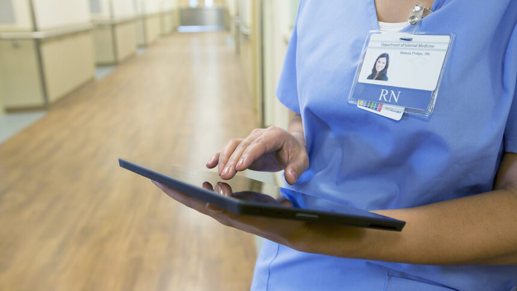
Q1. Of the black tablet computer located at column 258, row 197 and the badge clip located at column 416, row 19, is the latter farther from the camera? Return JSON.
A1. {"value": true}

Q2. Taking 40 centimetres as the threshold, is pixel column 477, row 163 beyond it from the camera? Return JSON.
A2. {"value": true}

Q3. Please determine how far apart the badge clip located at column 416, row 19 and the black tablet computer located at column 258, row 197 are. I need it in cm. Return JSON.
A3. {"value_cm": 24.1}

Q4. What's the camera depth reading for pixel column 464, row 209? I need it in cm. Return JSON.
A4. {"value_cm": 50.6}

Q5. How much distance lies between pixel column 478, row 180 and pixel column 477, row 163, point to point? I need it in cm. Return JSON.
A5. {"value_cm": 2.3}

Q6. What is the distance between the camera and pixel column 478, row 180? I need it in cm. Return JSON.
A6. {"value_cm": 53.0}

Q7. What's the depth of pixel column 321, row 40 in this frame? I need it in cm. Return JSON.
A7. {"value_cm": 60.9}

